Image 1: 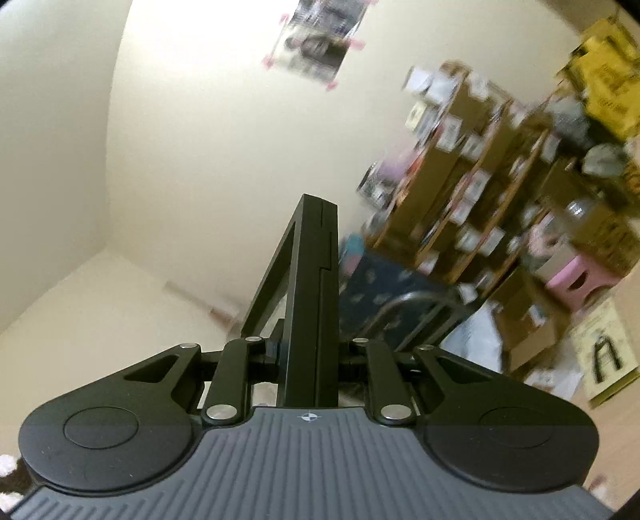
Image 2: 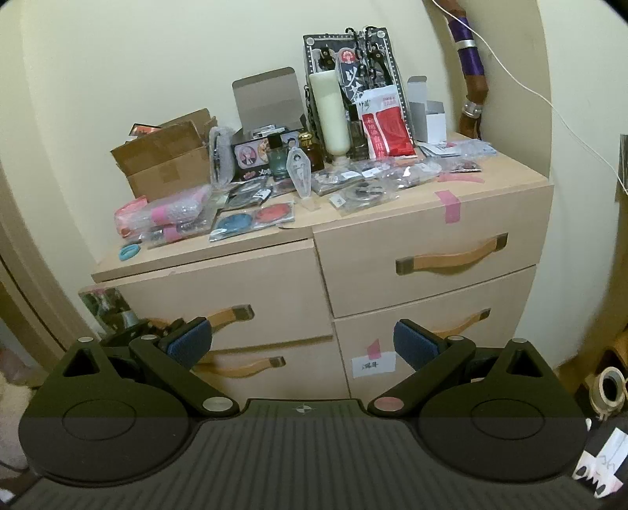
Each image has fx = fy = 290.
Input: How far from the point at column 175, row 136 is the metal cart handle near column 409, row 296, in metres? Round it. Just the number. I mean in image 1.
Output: 1.4
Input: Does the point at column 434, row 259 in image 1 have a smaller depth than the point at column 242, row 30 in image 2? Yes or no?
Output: No
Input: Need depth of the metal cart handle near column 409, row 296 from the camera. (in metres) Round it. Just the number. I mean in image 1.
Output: 1.2
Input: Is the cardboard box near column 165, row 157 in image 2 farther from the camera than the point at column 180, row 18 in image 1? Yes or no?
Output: No
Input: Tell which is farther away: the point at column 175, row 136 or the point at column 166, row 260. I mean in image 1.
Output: point at column 166, row 260
